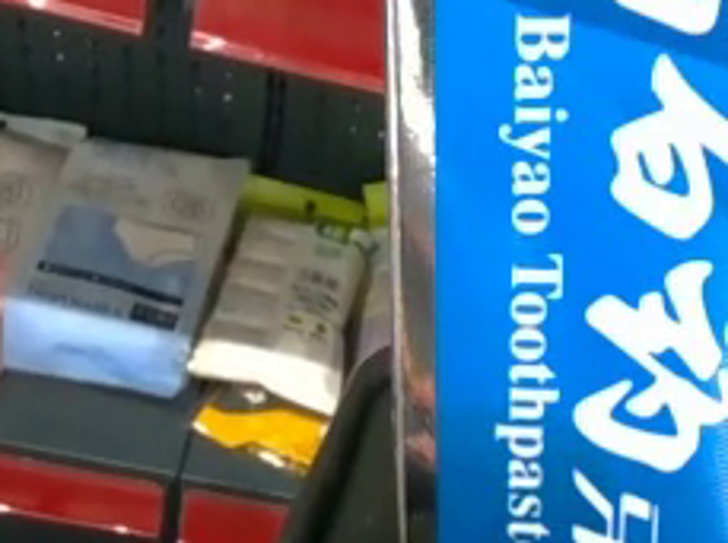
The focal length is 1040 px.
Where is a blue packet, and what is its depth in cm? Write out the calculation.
Location: (109, 296)
Edges: (47, 241), (209, 289)
Apparent size = √((209 - 47)² + (289 - 241)²) = 169 px
True size ≈ 11.2 cm
Distance = focal length · true size / apparent size = 1040 · 11.2 / 169 = 68.9 cm
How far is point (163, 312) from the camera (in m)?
0.696
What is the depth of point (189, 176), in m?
0.769
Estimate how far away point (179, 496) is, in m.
0.689
